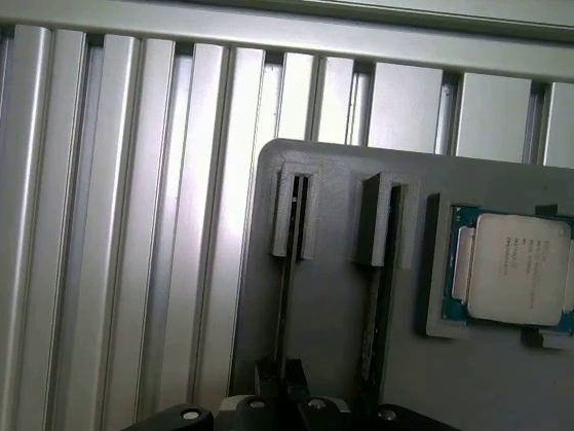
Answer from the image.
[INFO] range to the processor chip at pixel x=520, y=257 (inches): 6.2
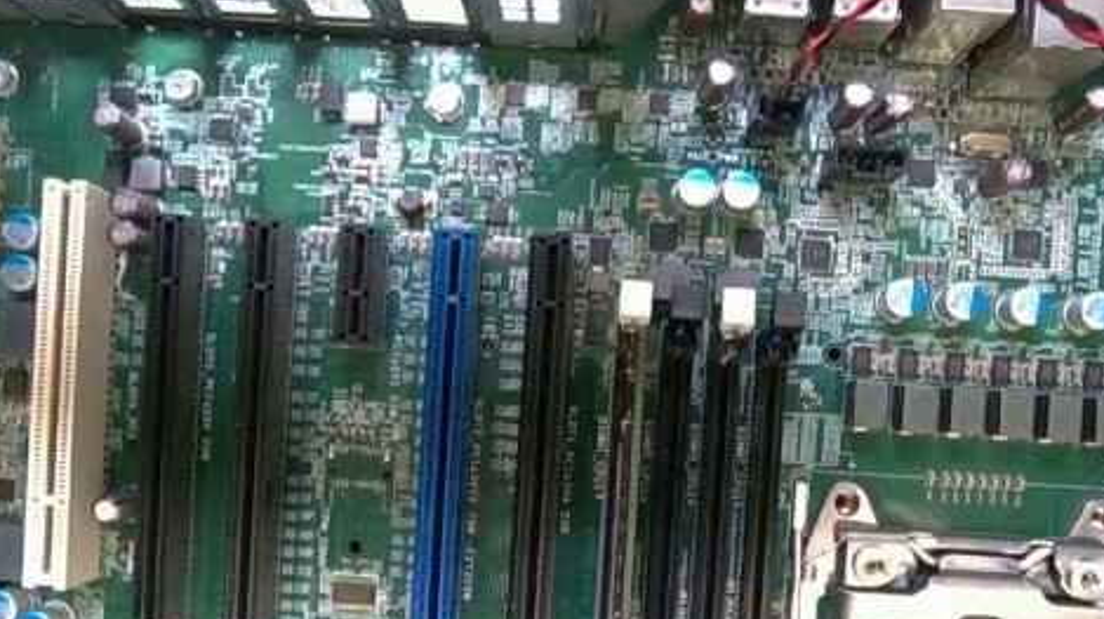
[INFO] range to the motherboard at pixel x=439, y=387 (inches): 7.7
